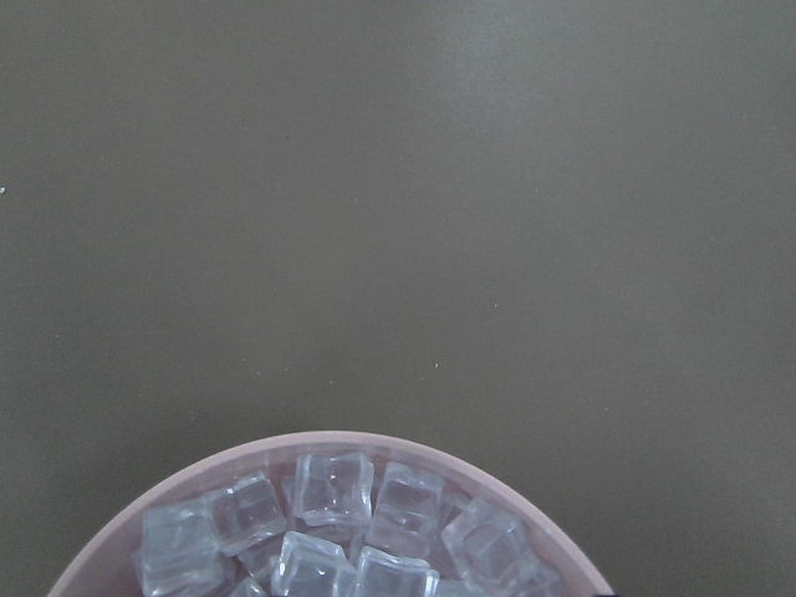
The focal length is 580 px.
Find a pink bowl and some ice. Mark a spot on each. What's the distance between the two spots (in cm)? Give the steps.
Pink bowl: at (101, 571), depth ≈ 18.0 cm
Ice: at (404, 525), depth ≈ 19.8 cm
Offset in the image plane ≈ 9.5 cm
Depth offset = 19.8 − 18.0 = 1.8 cm
Straight-line distance = √(offset in the image plane² + depth offset²) = √(9.5² + 1.8²) = 9.7 cm
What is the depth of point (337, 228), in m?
0.303
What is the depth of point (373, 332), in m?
0.289
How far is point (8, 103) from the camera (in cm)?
33.1
